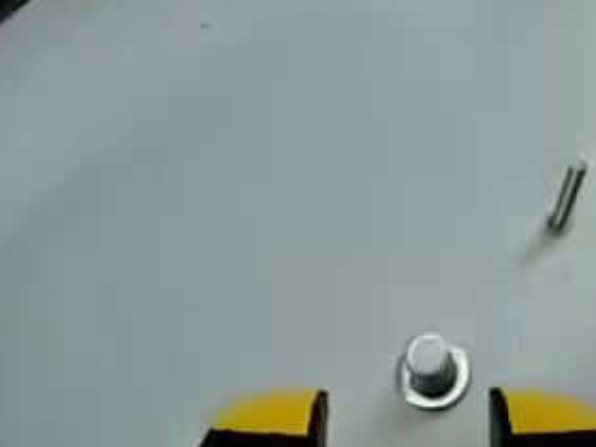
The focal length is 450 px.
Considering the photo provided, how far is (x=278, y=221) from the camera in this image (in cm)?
30.0

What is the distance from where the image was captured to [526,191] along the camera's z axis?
0.26m

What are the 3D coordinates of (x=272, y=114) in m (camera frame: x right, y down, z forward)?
(-0.022, -0.085, 0.353)

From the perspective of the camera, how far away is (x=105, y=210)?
0.36 meters

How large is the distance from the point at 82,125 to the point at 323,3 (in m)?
0.28

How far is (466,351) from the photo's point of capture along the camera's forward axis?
0.734 feet

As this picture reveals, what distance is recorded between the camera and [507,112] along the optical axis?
0.29 meters

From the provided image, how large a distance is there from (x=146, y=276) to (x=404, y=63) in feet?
0.85

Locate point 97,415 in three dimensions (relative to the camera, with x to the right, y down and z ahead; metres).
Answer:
(-0.144, 0.130, 0.270)

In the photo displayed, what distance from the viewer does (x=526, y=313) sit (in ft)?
0.73

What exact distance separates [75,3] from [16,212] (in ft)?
1.43

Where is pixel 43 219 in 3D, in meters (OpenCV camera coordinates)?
(-0.244, 0.000, 0.381)

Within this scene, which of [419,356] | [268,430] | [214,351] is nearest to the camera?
[268,430]

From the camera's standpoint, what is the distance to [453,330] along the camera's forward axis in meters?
0.23

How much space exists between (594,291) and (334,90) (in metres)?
0.24

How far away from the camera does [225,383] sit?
25.7 cm

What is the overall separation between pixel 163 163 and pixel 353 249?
0.596ft

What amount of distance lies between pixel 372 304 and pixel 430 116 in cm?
14.4

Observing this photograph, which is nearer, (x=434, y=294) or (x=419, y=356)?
(x=419, y=356)

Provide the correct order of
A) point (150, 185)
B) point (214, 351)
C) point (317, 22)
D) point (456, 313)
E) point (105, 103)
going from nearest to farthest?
point (456, 313) → point (214, 351) → point (150, 185) → point (317, 22) → point (105, 103)

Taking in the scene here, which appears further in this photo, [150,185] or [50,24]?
[50,24]

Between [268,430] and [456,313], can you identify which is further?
[456,313]

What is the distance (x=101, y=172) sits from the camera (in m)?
0.38
